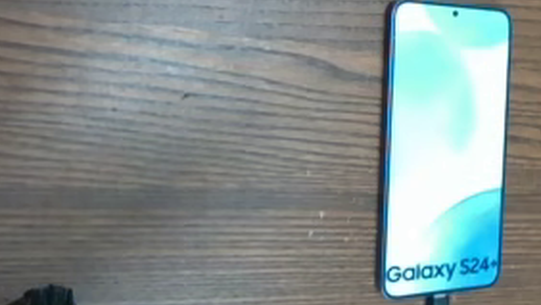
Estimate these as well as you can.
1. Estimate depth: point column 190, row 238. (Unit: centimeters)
30.4 centimeters
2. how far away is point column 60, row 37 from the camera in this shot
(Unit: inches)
10.9 inches
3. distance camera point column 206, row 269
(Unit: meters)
0.307 meters
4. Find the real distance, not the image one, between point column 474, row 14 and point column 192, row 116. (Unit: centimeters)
15.9 centimeters
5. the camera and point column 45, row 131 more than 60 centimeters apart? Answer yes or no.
No
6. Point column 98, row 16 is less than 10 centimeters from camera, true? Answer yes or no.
No
